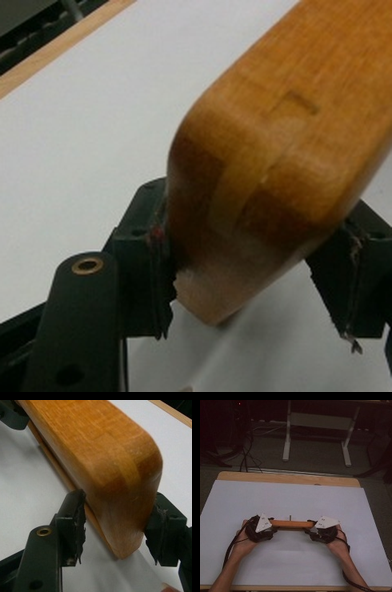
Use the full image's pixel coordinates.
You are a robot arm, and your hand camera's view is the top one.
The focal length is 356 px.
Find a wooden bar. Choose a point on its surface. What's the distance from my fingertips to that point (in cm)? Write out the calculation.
Where the fingertips would meet: pixel (240, 202), depth ~ 11.2 cm
Wooden bar: pixel (286, 139), depth ~ 5.1 cm
Ahead = object depth - fingertip depth = 5.1 - 11.2 = -6.1 cm
Right of the fingertips ~ 0.1 cm
Down from the fingertips ~ -1.0 cm
Straight-line distance = sqrt(ahead**2 + right**2 + down**2) = sqrt((-6.1)**2 + 0.1**2 + (-1.0)**2) = 6.2 cm
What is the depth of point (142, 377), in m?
0.139
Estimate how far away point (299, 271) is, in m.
0.151
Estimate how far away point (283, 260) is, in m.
0.061
